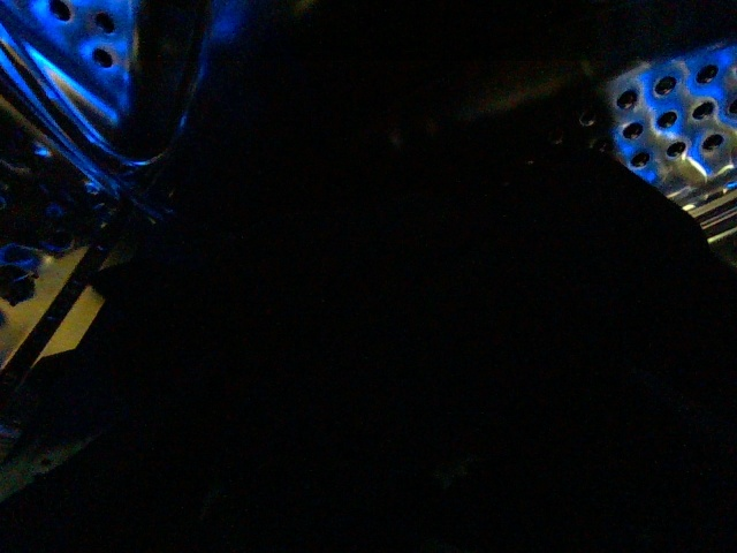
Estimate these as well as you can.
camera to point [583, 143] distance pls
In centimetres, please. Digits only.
25.0
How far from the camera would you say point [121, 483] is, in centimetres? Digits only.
6.5
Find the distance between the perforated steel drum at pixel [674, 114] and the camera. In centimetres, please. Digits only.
23.7
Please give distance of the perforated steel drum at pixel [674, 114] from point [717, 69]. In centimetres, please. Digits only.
2.5
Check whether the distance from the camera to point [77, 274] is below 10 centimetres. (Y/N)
N
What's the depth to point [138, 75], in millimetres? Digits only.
230
